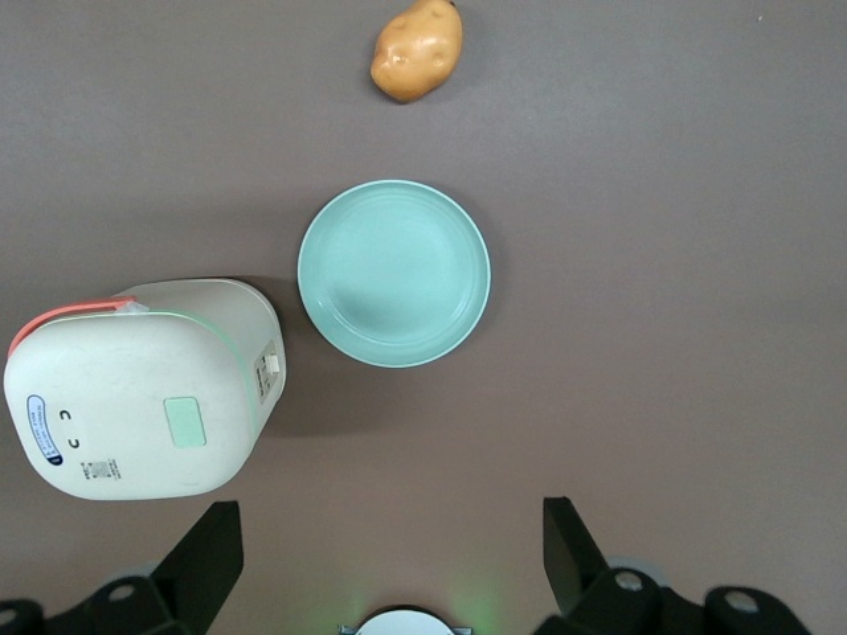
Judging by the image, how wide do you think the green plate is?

19.8 cm

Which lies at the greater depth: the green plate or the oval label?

the green plate

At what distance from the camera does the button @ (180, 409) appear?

39.7 cm

